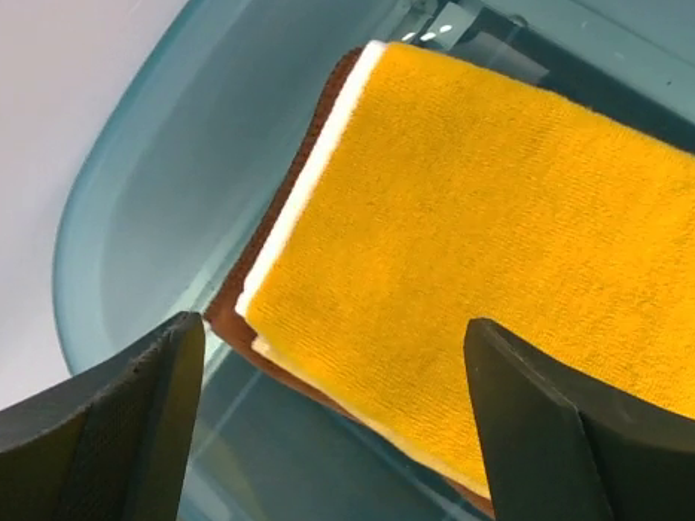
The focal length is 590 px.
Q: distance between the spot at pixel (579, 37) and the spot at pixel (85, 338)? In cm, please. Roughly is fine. Around 24cm
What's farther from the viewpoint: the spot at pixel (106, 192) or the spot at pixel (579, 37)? The spot at pixel (579, 37)
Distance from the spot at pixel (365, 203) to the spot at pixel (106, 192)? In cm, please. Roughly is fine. Around 10cm
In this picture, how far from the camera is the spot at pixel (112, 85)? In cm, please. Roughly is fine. Around 21cm
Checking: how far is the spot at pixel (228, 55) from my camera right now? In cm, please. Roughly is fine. Around 23cm
